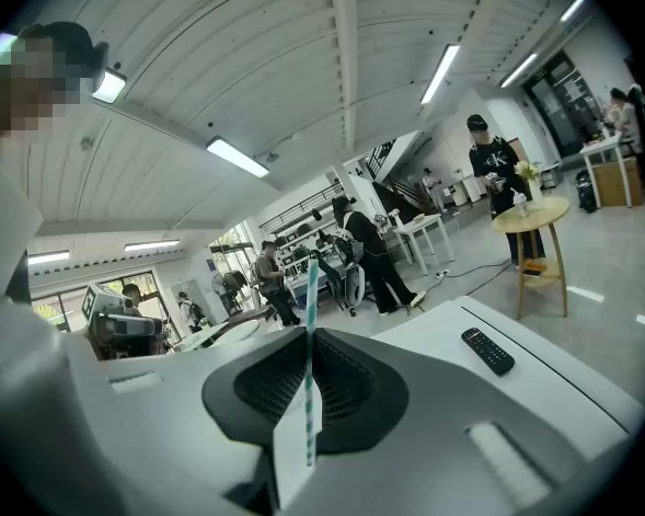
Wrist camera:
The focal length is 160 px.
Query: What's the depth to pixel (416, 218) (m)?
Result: The depth is 2.35 metres.
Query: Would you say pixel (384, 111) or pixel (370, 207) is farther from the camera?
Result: It would be pixel (370, 207).
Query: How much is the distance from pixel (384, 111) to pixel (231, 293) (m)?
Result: Roughly 5.80 metres in a straight line.
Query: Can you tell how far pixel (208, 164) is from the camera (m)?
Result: About 1.91 metres.
